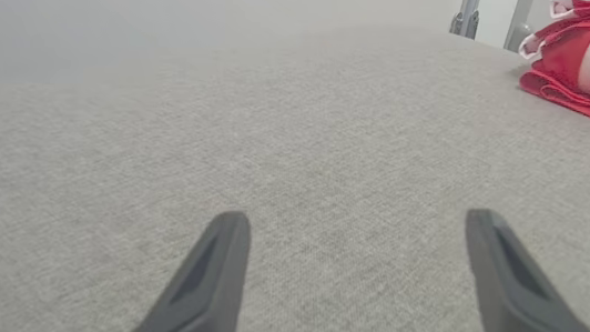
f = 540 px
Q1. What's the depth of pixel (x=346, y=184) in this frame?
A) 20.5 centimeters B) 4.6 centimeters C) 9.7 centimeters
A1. A

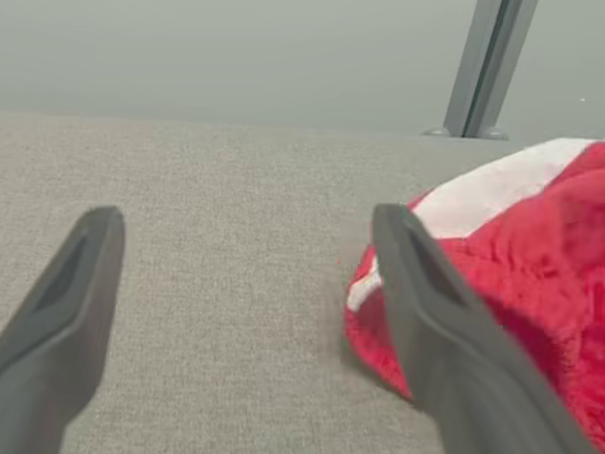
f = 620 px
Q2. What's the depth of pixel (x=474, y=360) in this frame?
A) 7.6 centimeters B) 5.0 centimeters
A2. A

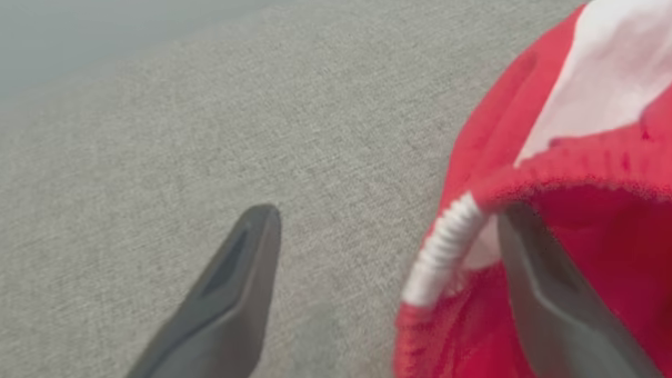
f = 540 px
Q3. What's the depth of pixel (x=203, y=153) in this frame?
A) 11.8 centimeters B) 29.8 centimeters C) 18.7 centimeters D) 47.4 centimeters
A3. C

